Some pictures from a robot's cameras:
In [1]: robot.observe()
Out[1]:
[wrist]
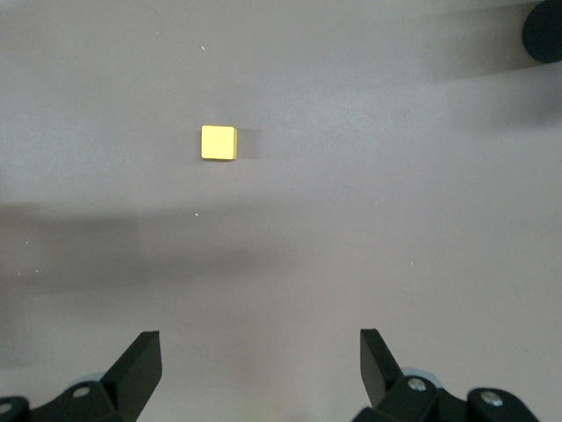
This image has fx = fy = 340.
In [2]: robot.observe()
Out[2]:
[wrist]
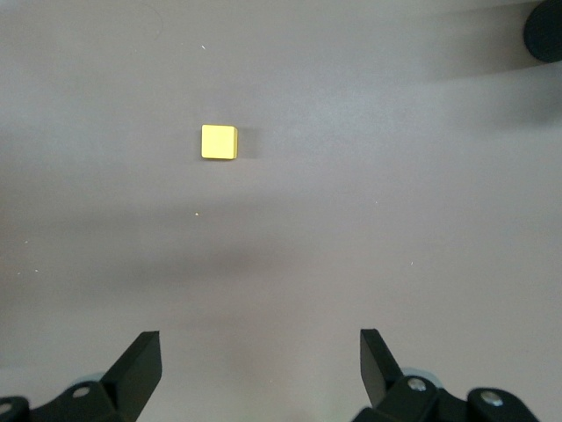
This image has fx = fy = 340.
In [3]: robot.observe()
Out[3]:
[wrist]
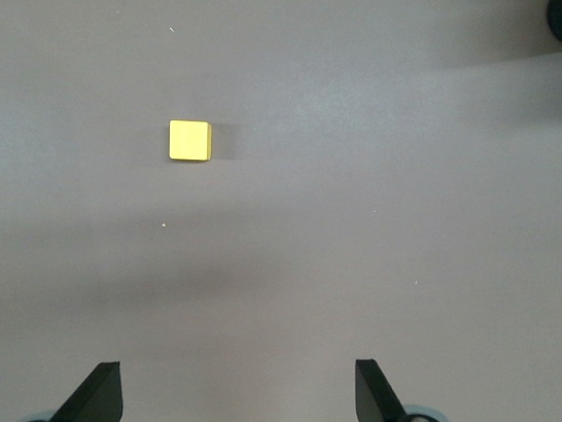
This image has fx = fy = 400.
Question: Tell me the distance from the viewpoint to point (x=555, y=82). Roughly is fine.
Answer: 0.57 m

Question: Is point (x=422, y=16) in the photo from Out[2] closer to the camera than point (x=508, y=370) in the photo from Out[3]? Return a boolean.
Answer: true

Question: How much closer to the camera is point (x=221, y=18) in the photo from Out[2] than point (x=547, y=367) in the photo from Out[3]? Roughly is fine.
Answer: 0.09 m

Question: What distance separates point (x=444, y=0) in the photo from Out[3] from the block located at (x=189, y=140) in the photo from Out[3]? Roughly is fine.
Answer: 0.40 m

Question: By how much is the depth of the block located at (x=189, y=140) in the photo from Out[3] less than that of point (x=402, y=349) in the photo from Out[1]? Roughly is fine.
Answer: 0.11 m

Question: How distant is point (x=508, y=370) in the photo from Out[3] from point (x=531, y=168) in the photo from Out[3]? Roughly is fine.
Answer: 0.32 m

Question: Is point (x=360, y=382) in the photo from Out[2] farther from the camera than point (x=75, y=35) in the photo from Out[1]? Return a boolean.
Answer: true

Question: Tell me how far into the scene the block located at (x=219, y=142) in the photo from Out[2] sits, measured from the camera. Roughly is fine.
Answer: 0.52 m

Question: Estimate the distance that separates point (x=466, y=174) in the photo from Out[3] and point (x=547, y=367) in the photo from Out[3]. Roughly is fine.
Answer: 0.34 m

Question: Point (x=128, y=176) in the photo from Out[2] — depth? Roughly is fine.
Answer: 0.58 m

